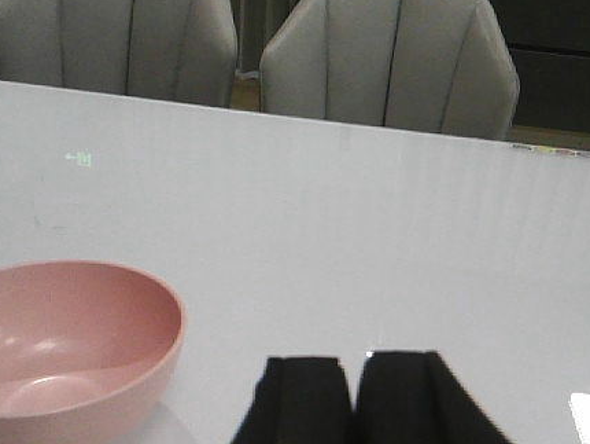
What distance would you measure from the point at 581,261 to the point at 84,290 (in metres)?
0.414

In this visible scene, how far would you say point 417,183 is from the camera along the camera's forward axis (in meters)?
0.721

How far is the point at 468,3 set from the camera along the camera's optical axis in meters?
1.193

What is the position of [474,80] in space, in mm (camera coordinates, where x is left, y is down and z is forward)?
(-310, -245, 1153)

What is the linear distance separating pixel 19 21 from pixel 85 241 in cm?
86.8

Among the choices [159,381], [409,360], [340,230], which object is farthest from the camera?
[340,230]

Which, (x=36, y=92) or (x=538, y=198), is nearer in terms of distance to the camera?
(x=538, y=198)

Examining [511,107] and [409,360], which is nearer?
[409,360]

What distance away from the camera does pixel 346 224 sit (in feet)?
2.018

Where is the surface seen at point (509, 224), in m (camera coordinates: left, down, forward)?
(-0.208, 0.003, 0.643)

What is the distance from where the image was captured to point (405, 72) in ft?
4.032

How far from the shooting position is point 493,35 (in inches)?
45.13

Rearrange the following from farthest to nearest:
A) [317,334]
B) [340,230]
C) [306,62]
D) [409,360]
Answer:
[306,62], [340,230], [317,334], [409,360]

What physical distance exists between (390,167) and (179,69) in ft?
2.182

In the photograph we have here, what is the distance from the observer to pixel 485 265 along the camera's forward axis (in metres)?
0.561

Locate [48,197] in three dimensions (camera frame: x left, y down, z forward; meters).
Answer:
(0.218, -0.022, 0.618)

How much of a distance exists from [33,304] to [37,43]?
102.1cm

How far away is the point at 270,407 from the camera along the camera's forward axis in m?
0.095

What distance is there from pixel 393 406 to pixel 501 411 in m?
0.335

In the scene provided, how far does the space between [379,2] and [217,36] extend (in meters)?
0.301

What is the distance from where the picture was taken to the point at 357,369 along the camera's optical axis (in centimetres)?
42.4

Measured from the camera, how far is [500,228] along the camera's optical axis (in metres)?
0.631

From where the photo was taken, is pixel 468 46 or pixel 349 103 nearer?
pixel 468 46
